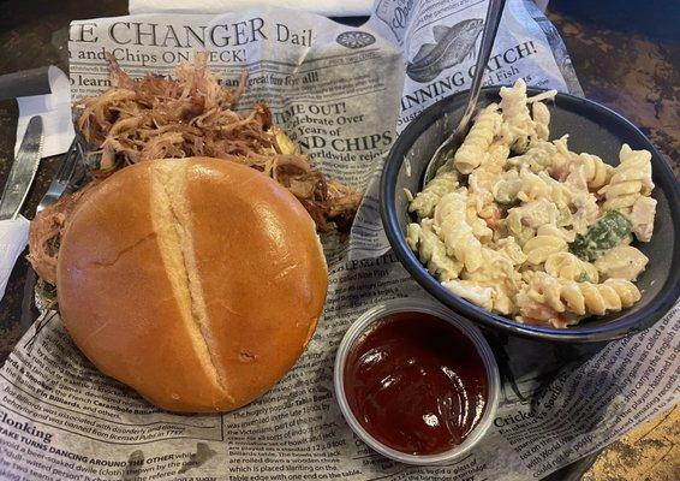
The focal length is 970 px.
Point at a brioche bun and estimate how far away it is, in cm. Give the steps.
Position in the image: (191, 280)
Edges: (59, 251), (321, 312)
Apparent span = sqrt((321 - 59)^2 + (312 - 251)^2) = 269 px
Physical span: about 11.0 cm
Distance = focal length * physical span / apparent span = 970 * 11.0 / 269 = 39.7 cm
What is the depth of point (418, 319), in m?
0.43
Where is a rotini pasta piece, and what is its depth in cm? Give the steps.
Position in the image: (582, 295)
Edges: (526, 291), (639, 298)
Apparent span = sqrt((639 - 526)^2 + (298 - 291)^2) = 113 px
Physical span: about 4.5 cm
Distance = focal length * physical span / apparent span = 970 * 4.5 / 113 = 38.6 cm
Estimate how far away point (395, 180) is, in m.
0.43
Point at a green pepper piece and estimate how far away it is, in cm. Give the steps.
Position in the image: (602, 236)
Edges: (573, 254), (627, 219)
Apparent span = sqrt((627 - 573)^2 + (254 - 219)^2) = 64 px
Physical span: about 2.7 cm
Distance = focal length * physical span / apparent span = 970 * 2.7 / 64 = 40.9 cm
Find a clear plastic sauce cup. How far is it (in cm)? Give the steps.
Position in the image: (461, 330)
Edges: (359, 318), (478, 440)
Apparent span = sqrt((478 - 359)^2 + (440 - 318)^2) = 170 px
Physical span: about 7.4 cm
Distance = focal length * physical span / apparent span = 970 * 7.4 / 170 = 42.2 cm
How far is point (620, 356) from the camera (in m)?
0.41
